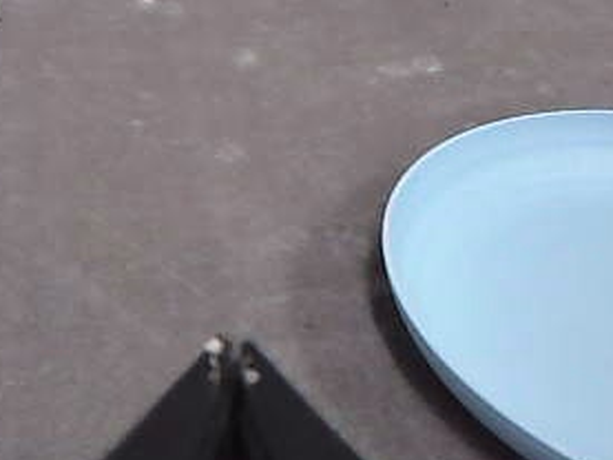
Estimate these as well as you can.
The range from the camera to pixel <558, 381> is 30.3 centimetres.
Comparing pixel <224, 74> and pixel <162, 383>, the smaller distance from the camera belongs to pixel <162, 383>.
Pixel <503, 421> is more remote from the camera than pixel <191, 408> by 15.6 centimetres.
The distance between the lens and pixel <580, 96> is 46.6 centimetres.
The depth at pixel <102, 34> is 47.8 centimetres.
